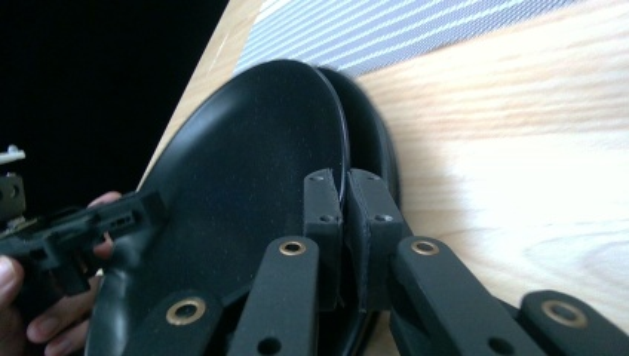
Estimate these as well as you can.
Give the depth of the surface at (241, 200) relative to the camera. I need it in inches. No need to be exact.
8 in
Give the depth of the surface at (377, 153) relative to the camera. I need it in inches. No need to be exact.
4 in
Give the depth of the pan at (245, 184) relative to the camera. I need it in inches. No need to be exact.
8 in
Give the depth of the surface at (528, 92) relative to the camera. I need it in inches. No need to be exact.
5 in
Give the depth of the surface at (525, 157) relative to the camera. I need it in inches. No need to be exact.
5 in
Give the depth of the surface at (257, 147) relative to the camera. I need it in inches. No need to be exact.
8 in
